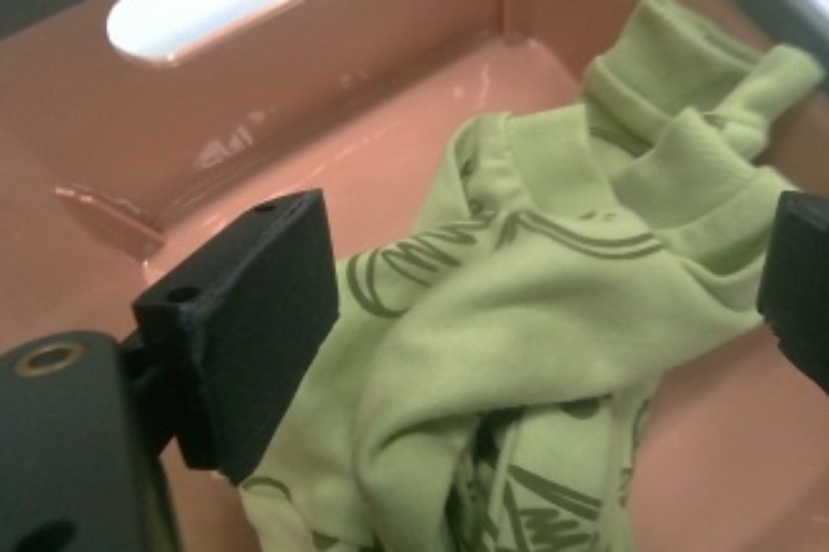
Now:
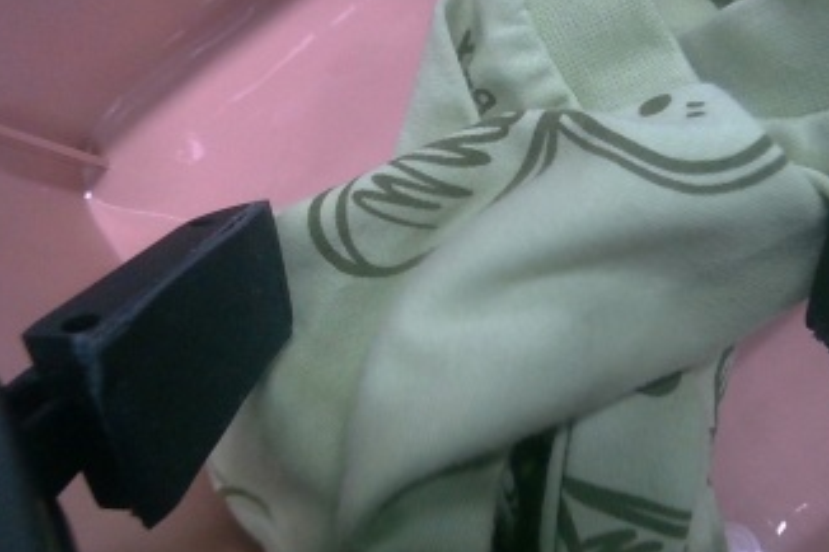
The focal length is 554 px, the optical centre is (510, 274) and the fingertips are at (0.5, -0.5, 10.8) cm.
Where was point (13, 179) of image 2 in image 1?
[97, 244]
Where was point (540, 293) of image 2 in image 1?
[495, 318]
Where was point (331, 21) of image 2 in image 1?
[335, 157]
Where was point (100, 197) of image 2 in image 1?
[154, 265]
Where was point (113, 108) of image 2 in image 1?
[177, 200]
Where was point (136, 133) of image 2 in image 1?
[190, 220]
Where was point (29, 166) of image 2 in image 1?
[110, 236]
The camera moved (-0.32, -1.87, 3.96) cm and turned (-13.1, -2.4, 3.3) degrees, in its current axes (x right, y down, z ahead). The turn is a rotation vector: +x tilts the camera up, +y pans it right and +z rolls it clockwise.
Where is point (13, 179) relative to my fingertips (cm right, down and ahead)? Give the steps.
Match in image 1: (97, 244)
Lens distortion: small
Corrected for the turn = (97, 244) rotated by (13.1, 2.4, -3.3) degrees = (114, 140)
Shift in x = 114 − 13 = 101 px
Pixels from centre = 114 − 510 = -396 px
Depth = (focal length × move right − pixels from centre × move ahead) ÷ shift = (554 × (-0.32) − (-396) × 3.96) ÷ 101 = (-177.28 − (-1568.16)) ÷ 101 = 1390.88 ÷ 101 = 13.8 cm
Right of the camera = (x − centre x) × depth ÷ focal length = (13 − 510) × 13.8 ÷ 554 = -12.4 cm
Down from the camera = (y − centre y) × depth ÷ focal length = (179 − 274) × 13.8 ÷ 554 = -2.4 cm
Offset = (right, down, depth) − fingertips = (-12.4, -2.4, 13.8) − (0.5, -0.5, 10.8) = (-12.9, -1.9, 3.0) cm
Between the fingers? no
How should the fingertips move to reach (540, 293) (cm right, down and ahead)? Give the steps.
Match in image 1: (495, 318)
Lens distortion: small
Corrected for the turn = (495, 318) rotated by (13.1, 2.4, -3.3) degrees = (517, 191)
Shift in y = 191 − 293 = -102 px
Pixels from centre = 191 − 274 = -83 px
Depth = (focal length × move down − pixels from centre × move ahead) ÷ shift = (554 × (-1.87) − (-83) × 3.96) ÷ (-102) = (-1035.98 − (-328.68)) ÷ (-102) = -707.3 ÷ (-102) = 6.9 cm
Right of the camera = (x − centre x) × depth ÷ focal length = (540 − 510) × 6.9 ÷ 554 = 0.4 cm
Down from the camera = (y − centre y) × depth ÷ focal length = (293 − 274) × 6.9 ÷ 554 = 0.2 cm
Offset = (right, down, depth) − fingertips = (0.4, 0.2, 6.9) − (0.5, -0.5, 10.8) = (-0.1, 0.7, -3.9) cm
Between the fingers? maybe
